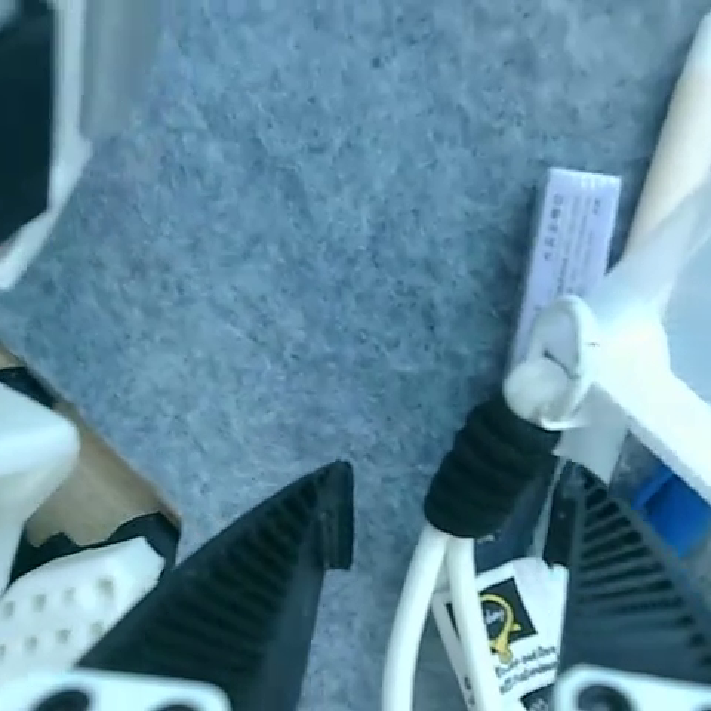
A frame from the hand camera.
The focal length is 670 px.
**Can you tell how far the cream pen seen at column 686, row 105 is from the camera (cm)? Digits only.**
14.4

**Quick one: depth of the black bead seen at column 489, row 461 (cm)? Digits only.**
12.8

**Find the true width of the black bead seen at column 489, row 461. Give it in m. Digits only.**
0.016

